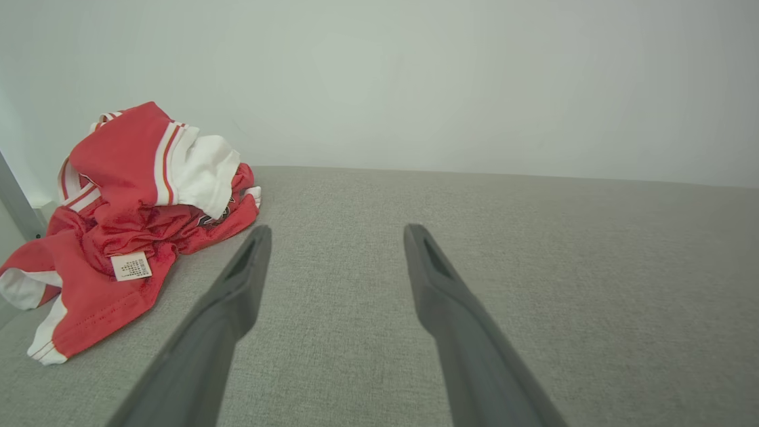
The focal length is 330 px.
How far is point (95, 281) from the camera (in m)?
0.250
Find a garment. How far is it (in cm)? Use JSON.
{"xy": [160, 193], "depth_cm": 28.9}
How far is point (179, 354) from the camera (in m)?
0.066
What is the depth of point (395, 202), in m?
0.380
